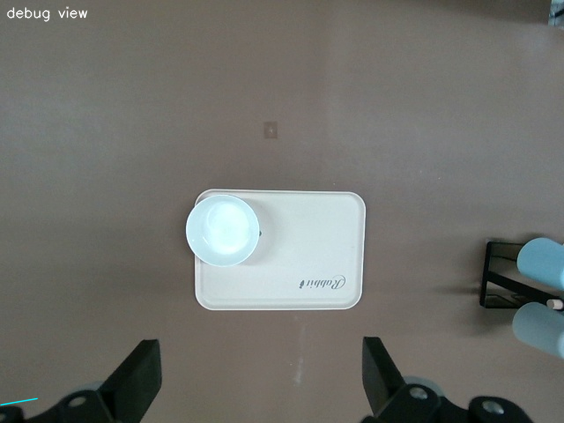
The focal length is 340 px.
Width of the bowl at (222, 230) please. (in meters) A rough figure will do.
0.12 m
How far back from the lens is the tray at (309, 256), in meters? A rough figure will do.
0.63 m
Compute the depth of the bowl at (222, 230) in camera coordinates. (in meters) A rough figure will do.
0.59 m
